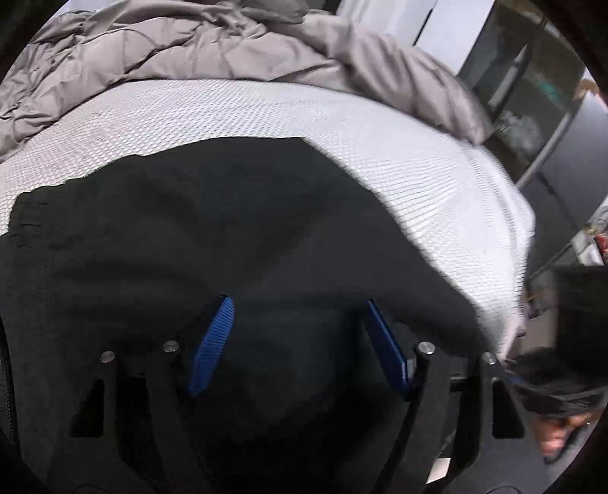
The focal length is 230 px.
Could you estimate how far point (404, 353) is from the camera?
2.86 inches

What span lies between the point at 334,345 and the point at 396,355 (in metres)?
0.054

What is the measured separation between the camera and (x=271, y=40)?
42.3cm

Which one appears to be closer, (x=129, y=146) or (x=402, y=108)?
(x=129, y=146)

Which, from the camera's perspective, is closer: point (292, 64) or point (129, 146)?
point (129, 146)

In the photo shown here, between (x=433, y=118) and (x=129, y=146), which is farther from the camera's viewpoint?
(x=433, y=118)

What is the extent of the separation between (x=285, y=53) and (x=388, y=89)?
0.262 meters

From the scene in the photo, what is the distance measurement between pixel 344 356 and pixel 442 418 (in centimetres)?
8.3

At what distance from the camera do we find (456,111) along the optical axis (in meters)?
0.431

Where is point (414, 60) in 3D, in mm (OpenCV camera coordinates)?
(293, -451, 400)

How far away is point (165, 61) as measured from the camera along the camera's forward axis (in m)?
0.346

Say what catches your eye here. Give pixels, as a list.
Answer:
- crumpled grey quilted duvet (171, 49)
- white honeycomb-patterned bedcover (265, 110)

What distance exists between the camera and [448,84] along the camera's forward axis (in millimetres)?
420

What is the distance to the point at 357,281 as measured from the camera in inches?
5.88

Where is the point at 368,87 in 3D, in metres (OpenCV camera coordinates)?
(0.173, -0.374, 0.468)

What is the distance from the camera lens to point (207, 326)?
3.44 inches

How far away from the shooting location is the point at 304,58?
43.5 cm

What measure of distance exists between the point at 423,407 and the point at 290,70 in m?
0.586
